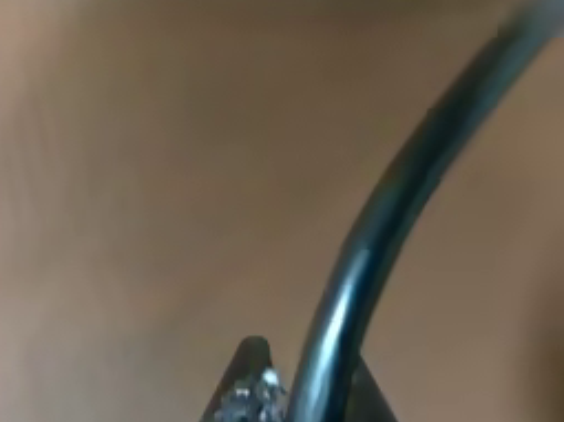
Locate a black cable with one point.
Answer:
(430, 175)

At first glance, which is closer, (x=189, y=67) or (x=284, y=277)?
(x=284, y=277)

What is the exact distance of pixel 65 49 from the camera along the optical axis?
25.4 centimetres

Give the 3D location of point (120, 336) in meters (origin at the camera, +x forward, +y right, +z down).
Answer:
(0.203, -0.045, 0.035)

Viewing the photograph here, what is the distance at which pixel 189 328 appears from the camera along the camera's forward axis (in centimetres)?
20.1

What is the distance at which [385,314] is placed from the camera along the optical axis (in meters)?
0.194

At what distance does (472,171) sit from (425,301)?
4.2 centimetres

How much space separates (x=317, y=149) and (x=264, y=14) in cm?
5.9

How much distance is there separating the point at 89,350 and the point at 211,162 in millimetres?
66

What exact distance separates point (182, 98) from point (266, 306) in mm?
78

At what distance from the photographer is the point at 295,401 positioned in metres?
0.077

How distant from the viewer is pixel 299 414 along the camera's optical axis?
0.075 meters

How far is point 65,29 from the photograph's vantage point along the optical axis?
0.850 ft

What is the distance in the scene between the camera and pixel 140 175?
0.740ft

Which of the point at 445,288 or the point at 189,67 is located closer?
the point at 445,288

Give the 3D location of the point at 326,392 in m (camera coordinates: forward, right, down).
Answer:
(0.078, 0.005, 0.019)

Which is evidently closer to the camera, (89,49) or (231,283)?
(231,283)

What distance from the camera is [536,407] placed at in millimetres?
178
